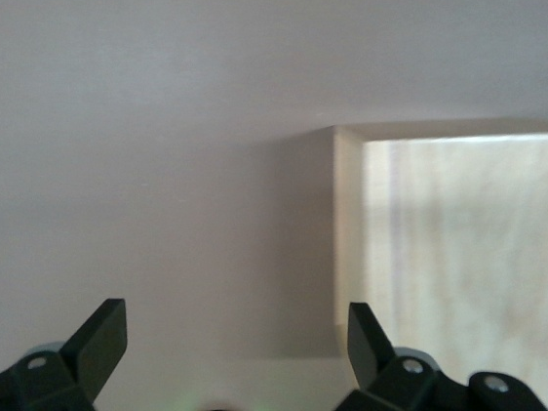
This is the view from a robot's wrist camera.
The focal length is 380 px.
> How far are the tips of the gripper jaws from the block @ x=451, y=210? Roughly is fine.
31 centimeters
